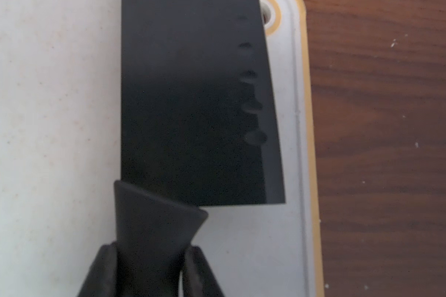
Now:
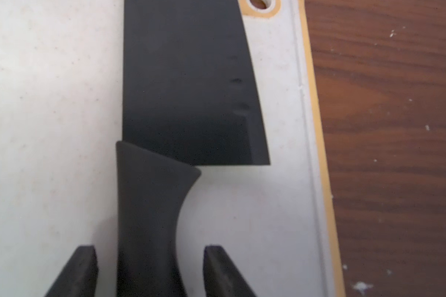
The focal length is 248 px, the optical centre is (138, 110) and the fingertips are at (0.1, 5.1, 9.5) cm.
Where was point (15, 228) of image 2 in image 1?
[16, 278]
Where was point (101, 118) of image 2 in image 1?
[93, 159]
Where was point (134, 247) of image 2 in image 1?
[134, 295]
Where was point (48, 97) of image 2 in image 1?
[37, 140]
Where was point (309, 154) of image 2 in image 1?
[301, 183]
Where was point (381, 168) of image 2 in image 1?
[368, 189]
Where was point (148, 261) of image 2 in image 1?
out of view
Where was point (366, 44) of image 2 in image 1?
[366, 57]
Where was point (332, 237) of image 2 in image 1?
[317, 261]
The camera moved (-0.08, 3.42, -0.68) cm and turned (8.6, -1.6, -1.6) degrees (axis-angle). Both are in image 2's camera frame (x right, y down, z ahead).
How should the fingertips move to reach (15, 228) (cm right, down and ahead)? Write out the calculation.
In image 1: (16, 278)
Lens distortion: small
Corrected for the turn = (16, 278) rotated by (-8.6, 1.6, 1.6) degrees = (4, 332)
Disparity in y = 332 - 228 = 104 px
Pixels from centre = 332 - 110 = 222 px
Depth = (focal length * move down - pixels from centre * move ahead) / disparity = (248 * 3.42 - 222 * (-0.68)) / 104 = (848.16 - (-150.96)) / 104 = 999.12 / 104 = 9.6 cm
Right of the camera ~ -4.8 cm
Down from the camera ~ 4.3 cm
From the fingertips = (right, down, depth) - fingertips = (-4.8, 4.3, 9.6) - (0.1, 5.1, 9.5) = (-4.9, -0.8, 0.1) cm
Between the fingers? maybe
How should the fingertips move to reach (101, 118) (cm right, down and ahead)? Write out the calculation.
In image 1: (93, 159)
Lens distortion: small
Corrected for the turn = (93, 159) rotated by (-8.6, 1.6, 1.6) degrees = (96, 198)
Disparity in y = 198 - 118 = 80 px
Pixels from centre = 198 - 110 = 88 px
Depth = (focal length * move down - pixels from centre * move ahead) / disparity = (248 * 3.42 - 88 * (-0.68)) / 80 = (848.16 - (-59.84)) / 80 = 908 / 80 = 11.3 cm
Right of the camera = (x - centre x) * depth / focal length = (101 - 138) * 11.3 / 248 = -1.7 cm
Down from the camera = (y - centre y) * depth / focal length = (118 - 110) * 11.3 / 248 = 0.4 cm
From the fingertips = (right, down, depth) - fingertips = (-1.7, 0.4, 11.3) - (0.1, 5.1, 9.5) = (-1.8, -4.7, 1.8) cm
Between the fingers? no
